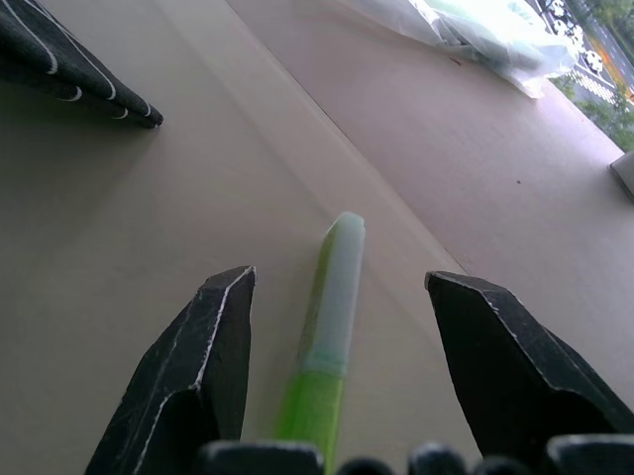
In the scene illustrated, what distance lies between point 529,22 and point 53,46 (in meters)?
0.428

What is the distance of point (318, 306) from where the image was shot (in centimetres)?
13.3

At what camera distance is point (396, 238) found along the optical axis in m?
0.193

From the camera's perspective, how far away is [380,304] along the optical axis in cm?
15.9

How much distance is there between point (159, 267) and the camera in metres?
0.131

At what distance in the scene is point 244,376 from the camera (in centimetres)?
8.2

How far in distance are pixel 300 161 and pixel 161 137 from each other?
0.065 m

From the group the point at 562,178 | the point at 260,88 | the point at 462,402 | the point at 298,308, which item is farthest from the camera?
the point at 562,178

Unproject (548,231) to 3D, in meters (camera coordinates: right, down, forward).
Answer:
(0.160, -0.004, 0.262)

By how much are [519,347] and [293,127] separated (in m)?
0.169

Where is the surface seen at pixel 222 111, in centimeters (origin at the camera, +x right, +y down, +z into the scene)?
(-4.4, -6.2, 19.0)

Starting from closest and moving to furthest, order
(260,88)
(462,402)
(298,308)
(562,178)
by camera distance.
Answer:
1. (462,402)
2. (298,308)
3. (260,88)
4. (562,178)

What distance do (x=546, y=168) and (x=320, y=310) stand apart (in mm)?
278

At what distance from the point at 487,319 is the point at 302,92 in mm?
188

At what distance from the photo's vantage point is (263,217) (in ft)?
0.533

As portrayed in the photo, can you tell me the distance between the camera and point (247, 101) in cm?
20.2

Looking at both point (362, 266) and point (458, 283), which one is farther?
point (362, 266)

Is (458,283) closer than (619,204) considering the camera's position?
Yes

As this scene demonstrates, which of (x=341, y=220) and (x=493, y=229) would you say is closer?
(x=341, y=220)

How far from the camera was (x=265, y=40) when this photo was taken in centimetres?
24.2

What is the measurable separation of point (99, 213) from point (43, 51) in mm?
52

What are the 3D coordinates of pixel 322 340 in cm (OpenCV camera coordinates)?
(0.3, 3.3, 12.4)

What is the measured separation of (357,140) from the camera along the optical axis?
0.738ft
